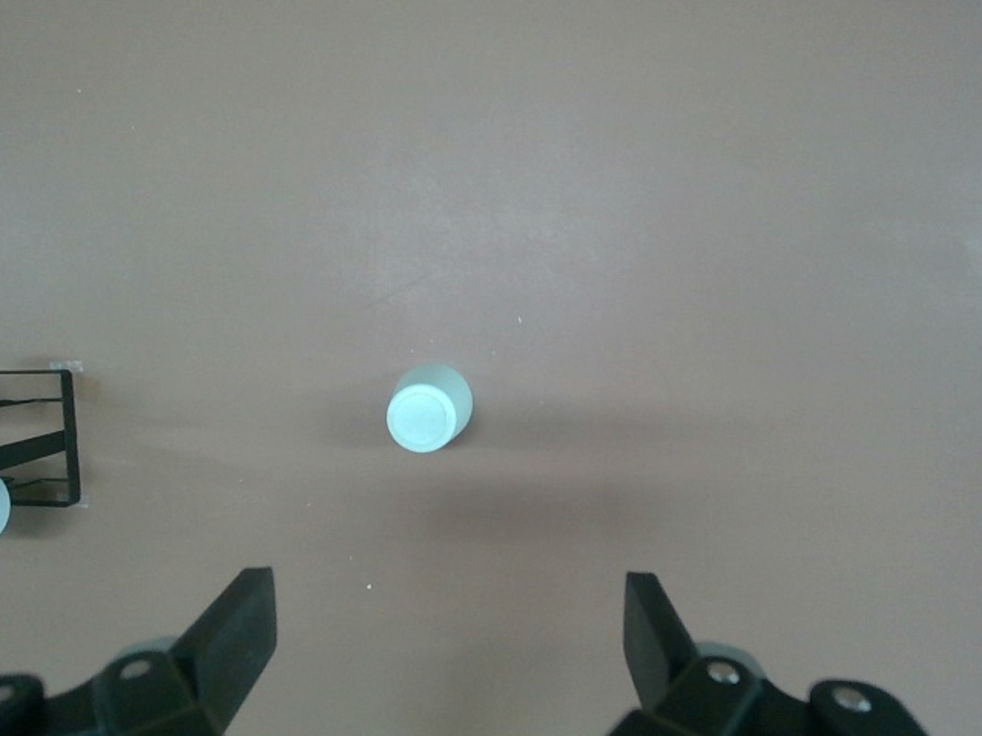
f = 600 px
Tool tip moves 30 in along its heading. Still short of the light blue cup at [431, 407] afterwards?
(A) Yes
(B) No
B
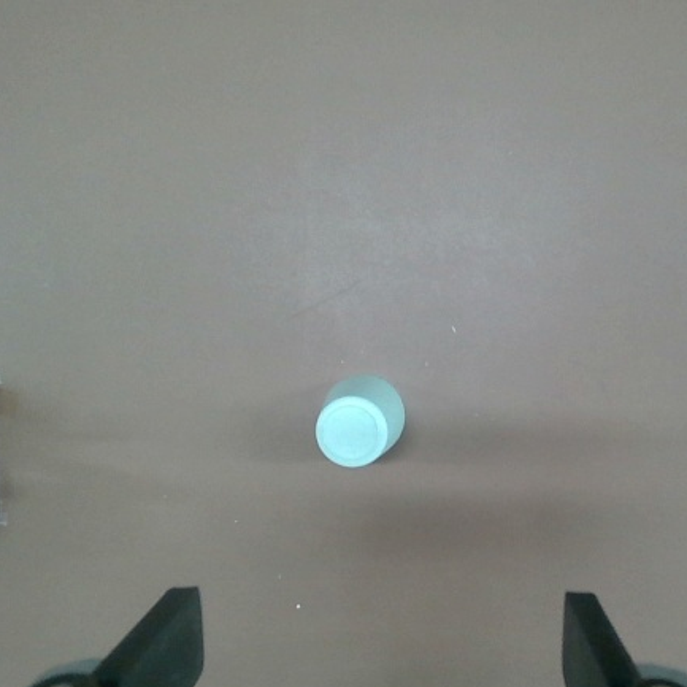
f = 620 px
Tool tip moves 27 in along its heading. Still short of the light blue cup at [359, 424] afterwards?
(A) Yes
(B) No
B
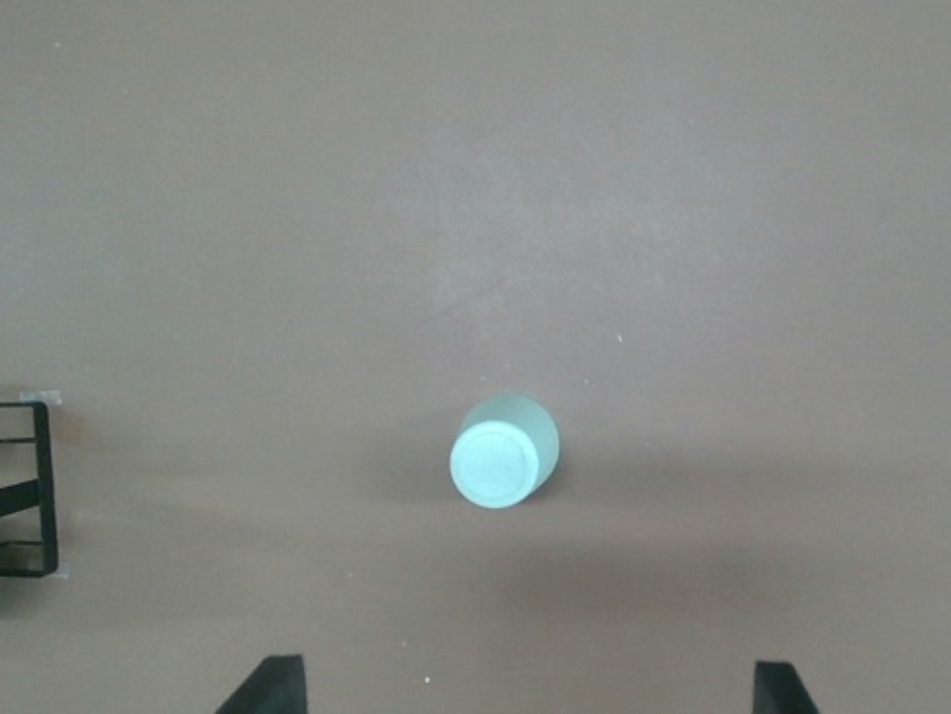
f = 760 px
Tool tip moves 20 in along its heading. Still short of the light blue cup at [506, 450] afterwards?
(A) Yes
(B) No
B
